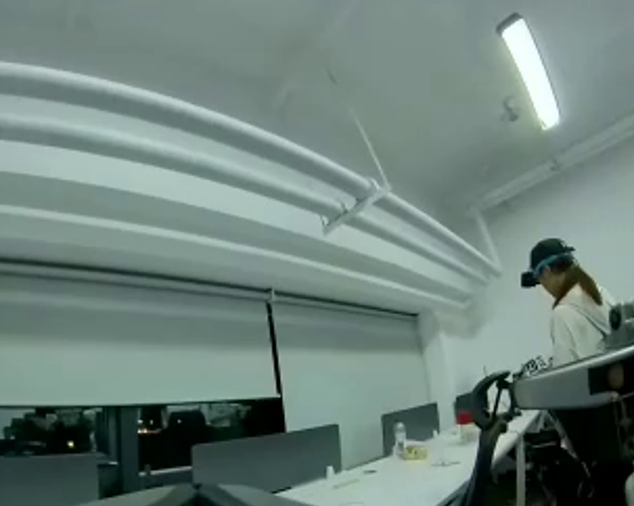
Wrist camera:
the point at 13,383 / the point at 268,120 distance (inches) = 88
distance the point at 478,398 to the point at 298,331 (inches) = 46
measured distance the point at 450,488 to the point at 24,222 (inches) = 74
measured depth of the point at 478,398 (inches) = 34
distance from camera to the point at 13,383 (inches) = 28
